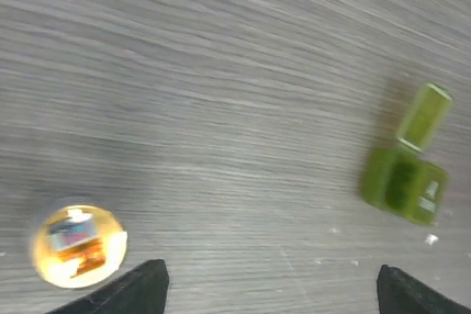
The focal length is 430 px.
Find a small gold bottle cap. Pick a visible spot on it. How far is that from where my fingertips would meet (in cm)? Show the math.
Where the fingertips would meet: at (270, 270), depth: about 14.9 cm
Small gold bottle cap: at (77, 247), depth: about 17.9 cm
Ahead = object depth - fingertip depth = 17.9 - 14.9 = 3.0 cm
Right of the fingertips: about -8.1 cm
Down from the fingertips: about -0.6 cm
Straight-line distance = sqrt(ahead^2 + right^2 + down^2) = sqrt(3.0^2 + (-8.1)^2 + (-0.6)^2) = 8.7 cm
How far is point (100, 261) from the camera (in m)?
0.186
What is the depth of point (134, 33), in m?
0.187
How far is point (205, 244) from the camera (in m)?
0.230
